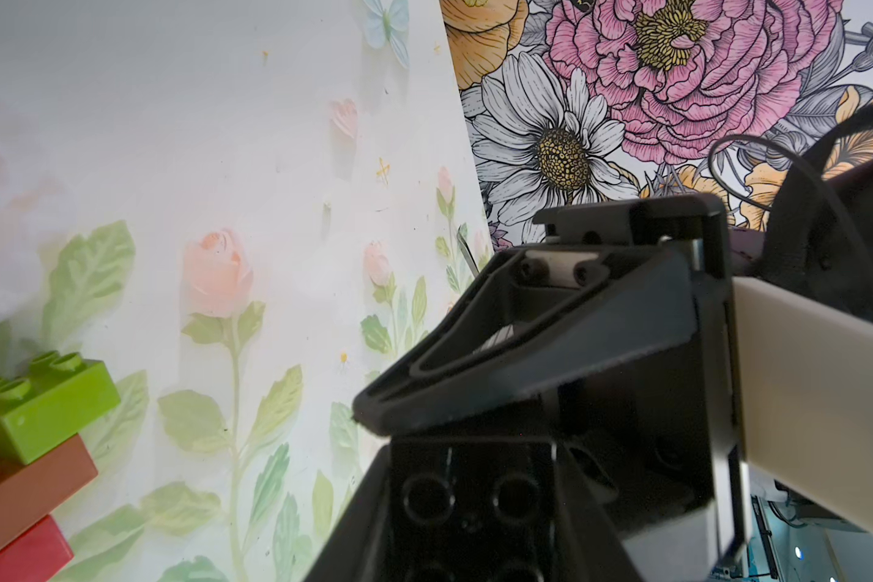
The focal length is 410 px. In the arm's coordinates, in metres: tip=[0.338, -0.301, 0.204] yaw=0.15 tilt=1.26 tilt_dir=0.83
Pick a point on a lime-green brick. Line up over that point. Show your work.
Lime-green brick: at (25, 413)
Spot straight below the gripper: (75, 407)
Error right in the picture ≈ -0.014 m
Error up in the picture ≈ 0.001 m
Picture right, in the arm's axes = (cos(yaw), sin(yaw)) = (cos(0.15), sin(0.15)) = (0.989, 0.149)
Picture up, in the arm's axes = (-sin(yaw), cos(yaw)) = (-0.149, 0.989)
Move = error right * picture right + error up * picture up = -0.014 * (0.989, 0.149) + 0.001 * (-0.149, 0.989) = (-0.014, -0.001) m
New position = tip + move = (0.338, -0.301) + (-0.014, -0.001) = (0.324, -0.302) m
Distance to move = sqrt((-0.014)^2 + (-0.001)^2) = 0.014 m
Lined up before moving (within 0.02 m)? 0.014 < 0.02, so yes
